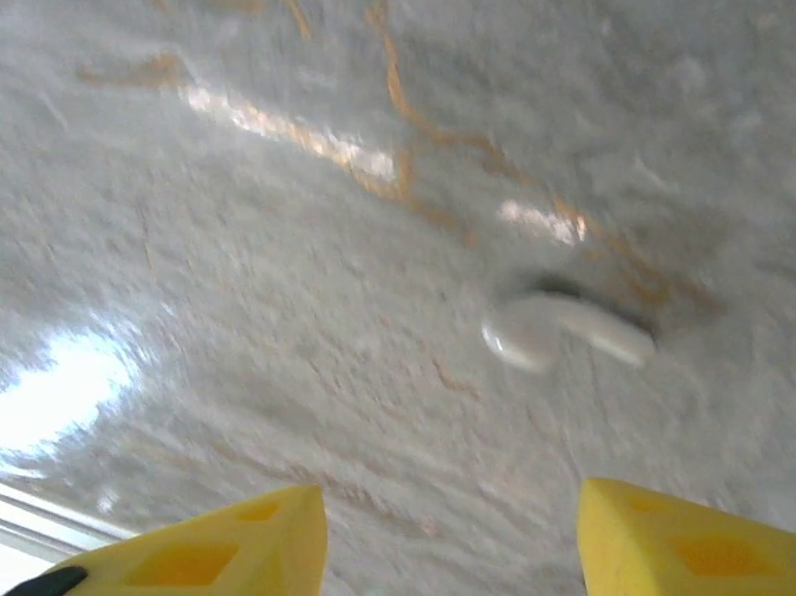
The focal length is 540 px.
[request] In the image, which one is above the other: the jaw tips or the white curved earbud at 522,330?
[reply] the white curved earbud at 522,330
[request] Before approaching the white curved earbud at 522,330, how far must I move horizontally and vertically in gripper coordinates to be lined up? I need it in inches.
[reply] right by 0.5 in, up by 0.9 in
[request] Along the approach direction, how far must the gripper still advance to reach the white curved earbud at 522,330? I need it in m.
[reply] about 0.021 m
